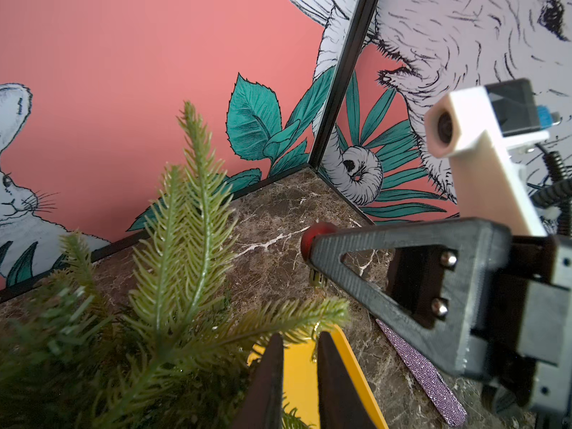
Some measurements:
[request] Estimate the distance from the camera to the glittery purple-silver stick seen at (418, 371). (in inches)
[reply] 17
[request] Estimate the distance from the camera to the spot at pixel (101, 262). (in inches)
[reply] 18
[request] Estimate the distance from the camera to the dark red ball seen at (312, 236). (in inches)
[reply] 5
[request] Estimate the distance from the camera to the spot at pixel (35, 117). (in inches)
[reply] 13
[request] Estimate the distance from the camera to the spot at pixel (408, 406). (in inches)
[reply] 16
